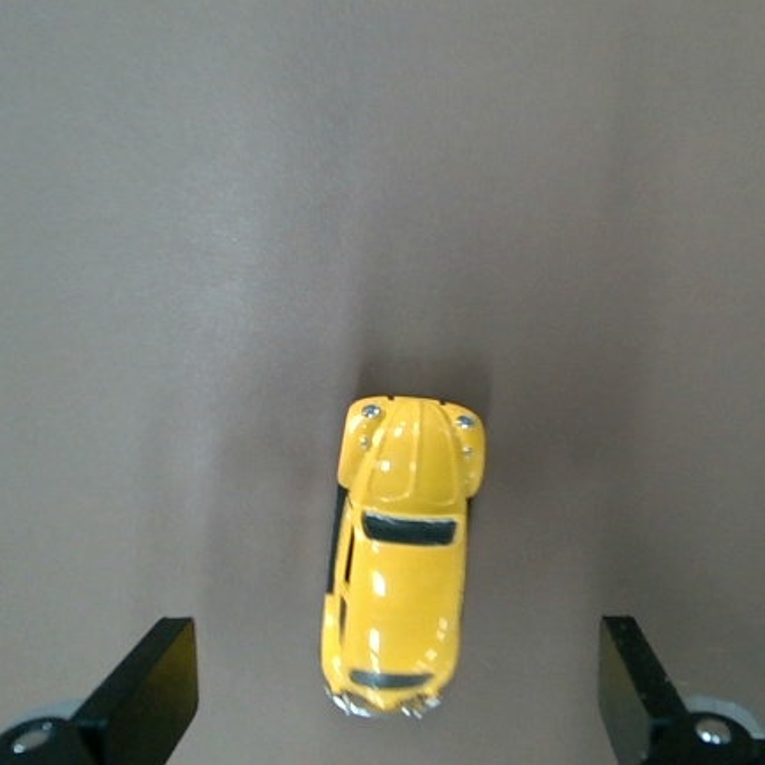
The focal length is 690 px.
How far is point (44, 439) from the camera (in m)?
0.223
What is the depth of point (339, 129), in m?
0.226
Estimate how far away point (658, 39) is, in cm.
23.7
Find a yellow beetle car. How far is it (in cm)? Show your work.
Position in the image: (411, 455)
Endpoints: (384, 712), (418, 398)
Size in pixels = sqrt((418 - 384)**2 + (712 - 398)**2) = 316 px
Real size ~ 10.6 cm
Depth = focal length * real size / size in pixels = 690 * 10.6 / 316 = 23.1 cm
